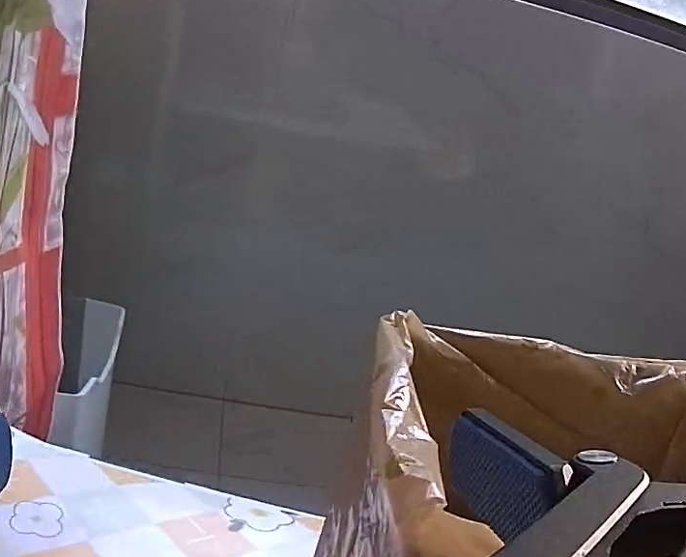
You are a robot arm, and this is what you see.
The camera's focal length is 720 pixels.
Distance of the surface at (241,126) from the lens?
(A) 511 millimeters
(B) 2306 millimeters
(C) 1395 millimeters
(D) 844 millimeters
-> C
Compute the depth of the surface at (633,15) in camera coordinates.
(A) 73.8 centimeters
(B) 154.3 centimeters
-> B
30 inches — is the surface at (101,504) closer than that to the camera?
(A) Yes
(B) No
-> A
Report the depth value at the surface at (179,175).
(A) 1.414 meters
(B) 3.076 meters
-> A
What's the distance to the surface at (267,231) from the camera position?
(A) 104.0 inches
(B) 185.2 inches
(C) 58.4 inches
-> C
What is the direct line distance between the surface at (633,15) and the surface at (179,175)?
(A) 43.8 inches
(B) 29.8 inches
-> A
